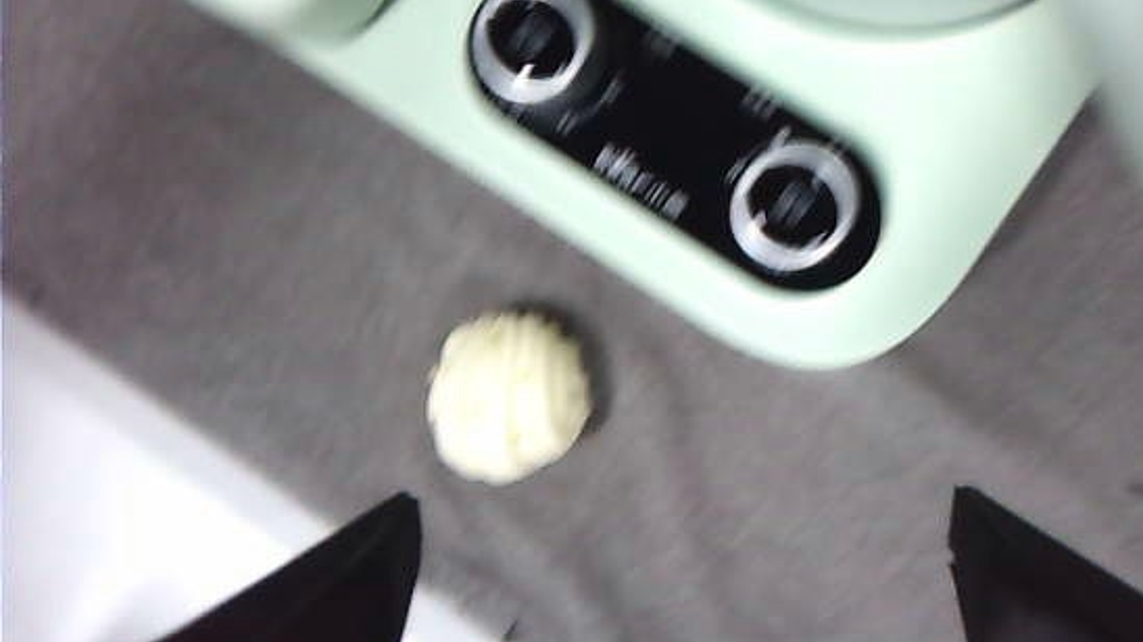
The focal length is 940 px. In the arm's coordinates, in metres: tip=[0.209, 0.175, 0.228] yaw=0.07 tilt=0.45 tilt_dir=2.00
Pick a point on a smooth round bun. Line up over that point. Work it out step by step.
Smooth round bun: at (507, 394)
Where the gripper would land: (782, 413)
Error right in the picture ≈ -0.087 m
Error up in the picture ≈ 0.006 m
Picture right, in the arm's axes = (cos(yaw), sin(yaw)) = (cos(0.07), sin(0.07)) = (0.998, 0.070)
Picture up, in the arm's axes = (-sin(yaw), cos(yaw)) = (-0.070, 0.998)
Move = error right × picture right + error up × picture up = -0.087 × (0.998, 0.070) + 0.006 × (-0.070, 0.998) = (-0.087, 0.000) m
New position = tip + move = (0.209, 0.175) + (-0.087, 0.000) = (0.122, 0.175) m
Distance to move = √((-0.087)² + 0.000²) = 0.087 m
Already lined up (within 0.02 m)? 0.087 ≥ 0.02, so no
